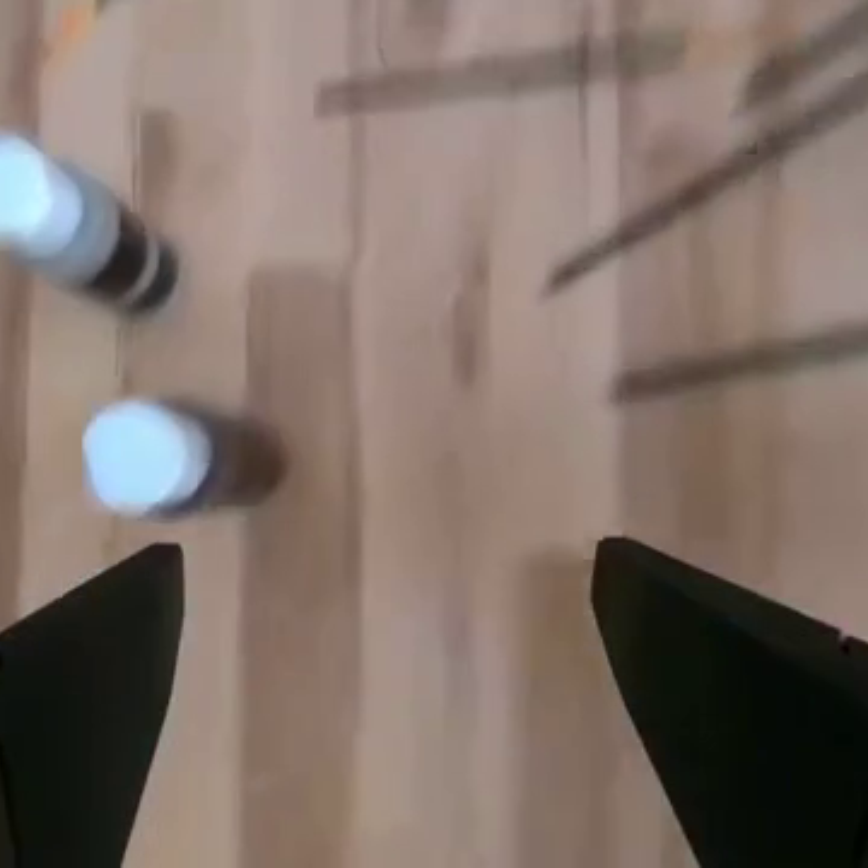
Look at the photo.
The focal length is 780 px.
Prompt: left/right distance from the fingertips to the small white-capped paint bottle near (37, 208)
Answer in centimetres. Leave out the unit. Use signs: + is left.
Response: 8.8

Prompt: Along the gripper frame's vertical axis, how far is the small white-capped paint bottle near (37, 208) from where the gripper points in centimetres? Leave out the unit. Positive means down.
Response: -3.9

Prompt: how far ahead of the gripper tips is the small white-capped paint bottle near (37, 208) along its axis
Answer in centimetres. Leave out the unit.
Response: 11.8

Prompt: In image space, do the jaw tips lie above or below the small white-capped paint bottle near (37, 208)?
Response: below

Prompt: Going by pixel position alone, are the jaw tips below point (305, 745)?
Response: no

